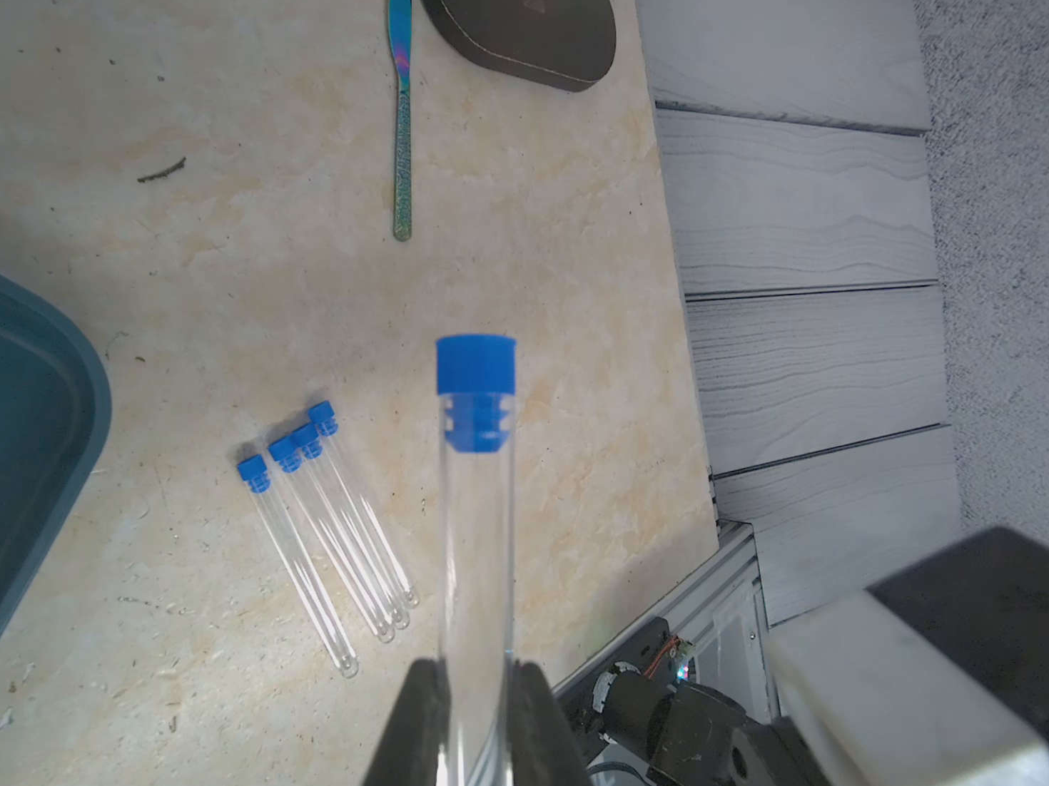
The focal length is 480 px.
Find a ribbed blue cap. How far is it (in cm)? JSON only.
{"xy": [475, 359], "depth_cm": 7.9}
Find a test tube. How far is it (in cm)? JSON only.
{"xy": [252, 466], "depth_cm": 29.6}
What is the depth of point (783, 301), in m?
0.570
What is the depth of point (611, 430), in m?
0.502
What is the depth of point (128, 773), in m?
0.263
